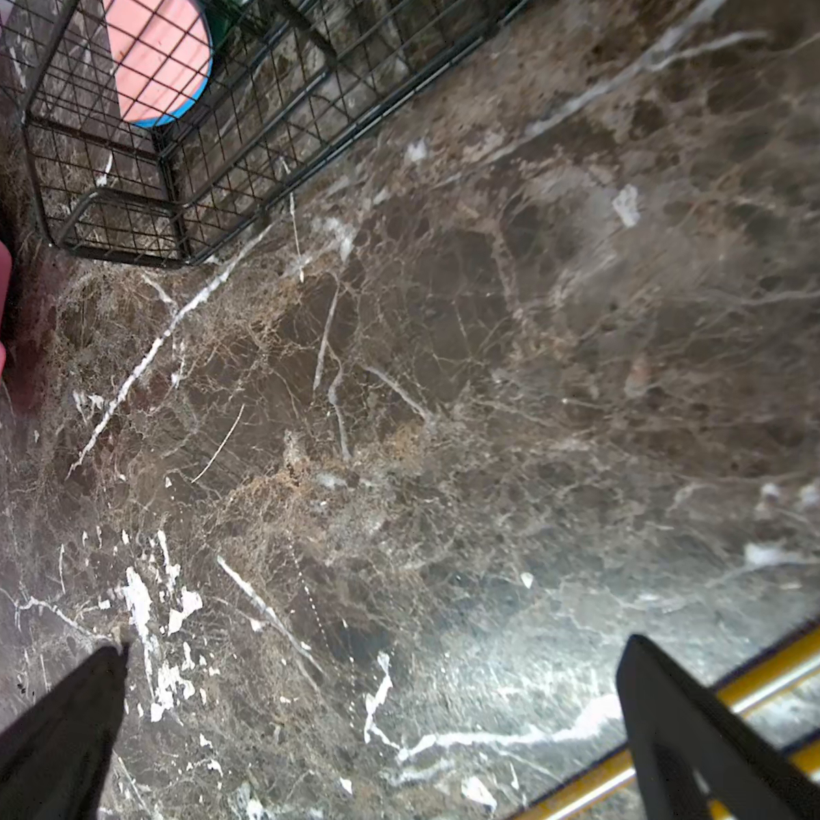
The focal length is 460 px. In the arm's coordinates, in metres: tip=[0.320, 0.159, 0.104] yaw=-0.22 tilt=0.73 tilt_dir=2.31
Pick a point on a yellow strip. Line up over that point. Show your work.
Yellow strip: at (613, 773)
Spot straight below the gripper: (511, 546)
Offset right in the image ≈ 0.035 m
Offset up in the image ≈ -0.066 m
Image right, in the arm's axes = (cos(yaw), sin(yaw)) = (cos(-0.22), sin(-0.22)) = (0.976, -0.218)
Image up, in the arm's axes = (-sin(yaw), cos(yaw)) = (0.218, 0.976)
Move = offset right * image right + offset up * image up = 0.035 * (0.976, -0.218) + (-0.066) * (0.218, 0.976) = (0.020, -0.072) m
Target = tip + move = (0.320, 0.159) + (0.020, -0.072) = (0.340, 0.087) m
Distance to move = sqrt(0.020^2 + (-0.072)^2) = 0.075 m
Lined up before the move (within 0.02 m)? 0.075 >= 0.02, so no
